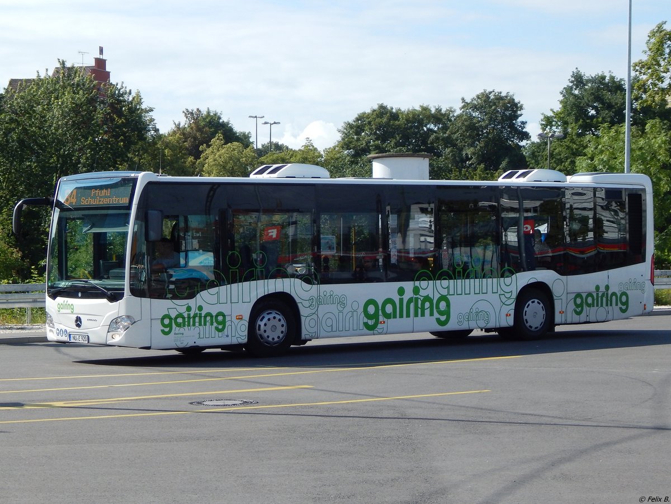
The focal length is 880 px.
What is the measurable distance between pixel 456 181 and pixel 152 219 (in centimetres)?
621

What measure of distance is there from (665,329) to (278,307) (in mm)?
10250

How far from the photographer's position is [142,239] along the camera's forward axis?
44.0 feet

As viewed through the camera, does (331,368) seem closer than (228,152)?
Yes

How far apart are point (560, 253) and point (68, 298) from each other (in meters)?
9.61

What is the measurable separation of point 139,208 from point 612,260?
33.2ft

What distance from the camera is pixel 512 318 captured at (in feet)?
56.5

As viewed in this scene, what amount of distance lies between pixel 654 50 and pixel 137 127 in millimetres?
29939

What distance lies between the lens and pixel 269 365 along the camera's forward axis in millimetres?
13750

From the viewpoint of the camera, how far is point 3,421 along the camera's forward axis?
8.73m

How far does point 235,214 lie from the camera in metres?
14.4

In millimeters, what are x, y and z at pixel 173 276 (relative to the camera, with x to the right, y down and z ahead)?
(-2544, 390, 13719)

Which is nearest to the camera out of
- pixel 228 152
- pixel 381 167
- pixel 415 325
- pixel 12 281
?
pixel 415 325

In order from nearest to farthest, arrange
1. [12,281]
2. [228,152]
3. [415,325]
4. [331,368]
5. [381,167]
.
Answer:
[331,368] < [415,325] < [381,167] < [12,281] < [228,152]

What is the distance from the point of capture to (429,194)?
53.7 feet

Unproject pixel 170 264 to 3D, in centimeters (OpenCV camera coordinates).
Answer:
(-257, 20, 1369)

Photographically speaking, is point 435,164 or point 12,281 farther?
point 435,164

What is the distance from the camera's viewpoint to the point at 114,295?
44.0 feet

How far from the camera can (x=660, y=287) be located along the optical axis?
1102 inches

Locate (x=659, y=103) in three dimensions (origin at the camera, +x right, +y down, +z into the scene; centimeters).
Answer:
(1444, -661, 3903)

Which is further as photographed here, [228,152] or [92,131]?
[228,152]

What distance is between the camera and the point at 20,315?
22.6m

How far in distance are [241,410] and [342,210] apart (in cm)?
653
